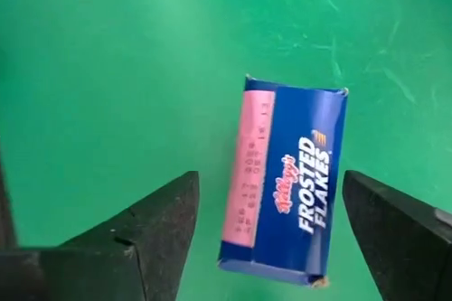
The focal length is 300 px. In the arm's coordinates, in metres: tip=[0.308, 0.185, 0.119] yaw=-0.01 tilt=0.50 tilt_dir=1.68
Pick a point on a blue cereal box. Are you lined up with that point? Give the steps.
Blue cereal box: at (281, 179)
Where the gripper would land: (278, 186)
Offset right in the image ≈ 0.001 m
Offset up in the image ≈ 0.003 m
Image right, in the arm's axes = (cos(yaw), sin(yaw)) = (cos(-0.01), sin(-0.01)) = (1.000, -0.010)
Image up, in the arm's axes = (-sin(yaw), cos(yaw)) = (0.010, 1.000)
Move = offset right × image right + offset up × image up = 0.001 × (1.000, -0.010) + 0.003 × (0.010, 1.000) = (0.001, 0.003) m
Goal = tip + move = (0.308, 0.185) + (0.001, 0.003) = (0.309, 0.188) m
Length of the move = √(0.001² + 0.003²) = 0.003 m
Lined up (within 0.02 m)? 0.003 < 0.02, so yes
